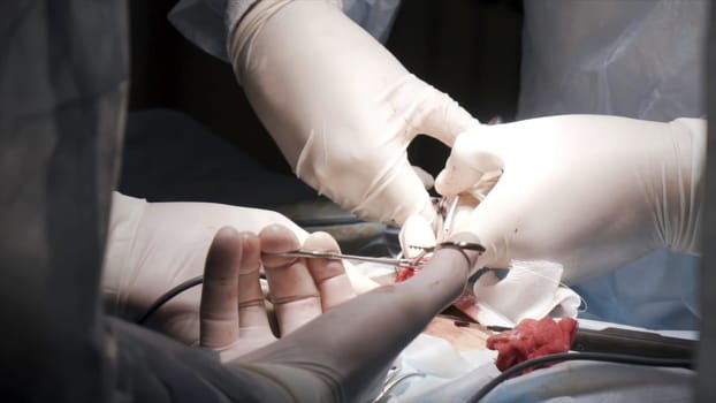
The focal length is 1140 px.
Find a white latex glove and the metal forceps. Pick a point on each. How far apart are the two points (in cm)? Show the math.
White latex glove: at (580, 189), depth ≈ 69.2 cm
Metal forceps: at (396, 260), depth ≈ 66.6 cm
Offset in the image plane ≈ 12.0 cm
Depth offset = 69.2 - 66.6 = 2.6 cm
Distance = √(offset in the image plane² + depth offset²) = √(12.0² + 2.6²) = 12.3 cm
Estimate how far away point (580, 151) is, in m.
0.702
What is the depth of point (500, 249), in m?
0.692
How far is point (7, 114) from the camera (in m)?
0.418
